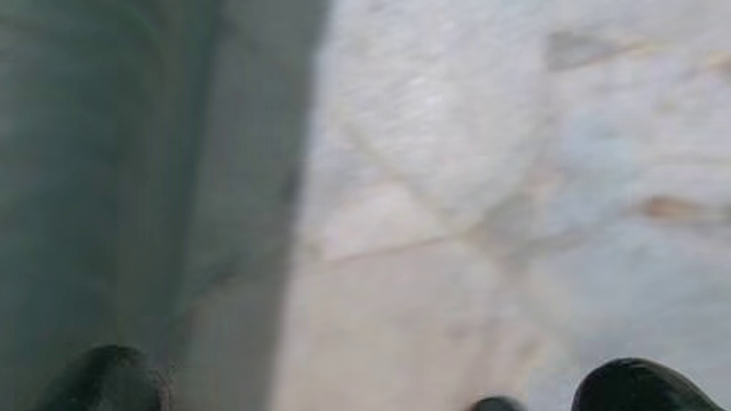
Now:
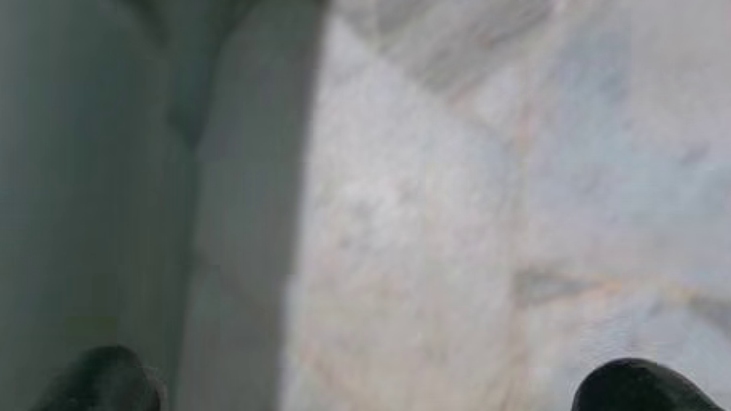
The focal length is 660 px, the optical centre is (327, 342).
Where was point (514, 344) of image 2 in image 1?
[542, 105]
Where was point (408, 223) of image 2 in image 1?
out of view
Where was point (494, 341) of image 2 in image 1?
[522, 102]
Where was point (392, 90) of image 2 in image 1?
out of view
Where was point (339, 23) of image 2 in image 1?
out of view
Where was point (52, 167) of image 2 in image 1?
out of view
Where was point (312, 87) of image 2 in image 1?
out of view
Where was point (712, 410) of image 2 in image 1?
on the gripper
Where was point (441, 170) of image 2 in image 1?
out of view
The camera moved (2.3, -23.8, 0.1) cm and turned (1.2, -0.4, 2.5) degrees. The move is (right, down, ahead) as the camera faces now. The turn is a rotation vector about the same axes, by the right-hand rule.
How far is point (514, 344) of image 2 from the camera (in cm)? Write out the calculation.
Same point in image 1: (542, 105)
Lens distortion: small
Corrected for the turn = (542, 105) rotated by (-1.2, 0.4, -2.5) degrees = (535, 111)
Parallax in y = 111 - 344 = -233 px
Pixels from centre = 111 - 342 = -231 px
Depth = (focal length * move down - pixels from centre * move ahead) / parallax = (660 * (-23.8) - (-231) * 0.1) / (-233) = (-15708 - (-23.1)) / (-233) = -15684.9 / (-233) = 67.3 cm
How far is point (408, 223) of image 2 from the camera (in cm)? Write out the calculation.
Same point in image 1: out of view, so can't triangulate
Depth ~ 68.5 cm
